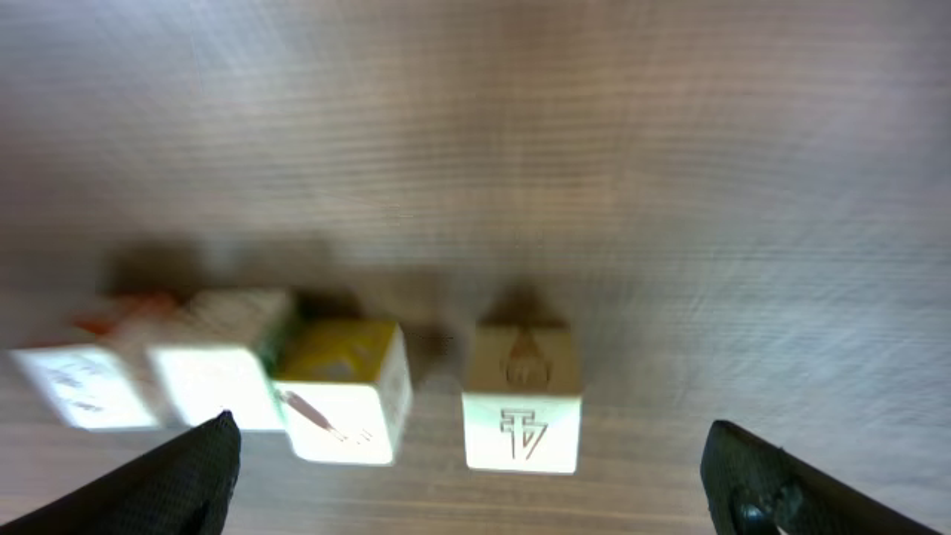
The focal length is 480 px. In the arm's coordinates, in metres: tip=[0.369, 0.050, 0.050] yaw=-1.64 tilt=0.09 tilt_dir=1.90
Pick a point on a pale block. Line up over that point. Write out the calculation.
Pale block: at (523, 372)
Going straight down, the gripper lands at: (487, 295)
Gap right in the image ~ 0.012 m
Gap up in the image ~ -0.013 m
Image right, in the arm's axes = (cos(yaw), sin(yaw)) = (cos(-1.64), sin(-1.64)) = (-0.069, -0.998)
Image up, in the arm's axes = (-sin(yaw), cos(yaw)) = (0.998, -0.069)
Move = gap right * image right + gap up * image up = 0.012 * (-0.069, -0.998) + (-0.013) * (0.998, -0.069) = (-0.014, -0.011) m
Goal = tip + move = (0.369, 0.050) + (-0.014, -0.011) = (0.355, 0.039) m
Distance to move = sqrt((-0.014)**2 + (-0.011)**2) = 0.018 m
Lined up before moving (within 0.02 m)? 0.018 < 0.02, so yes
